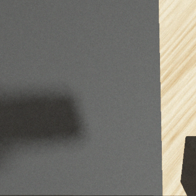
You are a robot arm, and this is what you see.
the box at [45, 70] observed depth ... 19.9 centimetres
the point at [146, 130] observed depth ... 20.8 centimetres
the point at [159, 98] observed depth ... 21.0 centimetres
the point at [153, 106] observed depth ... 20.9 centimetres
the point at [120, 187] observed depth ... 20.3 centimetres
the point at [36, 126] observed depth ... 19.6 centimetres
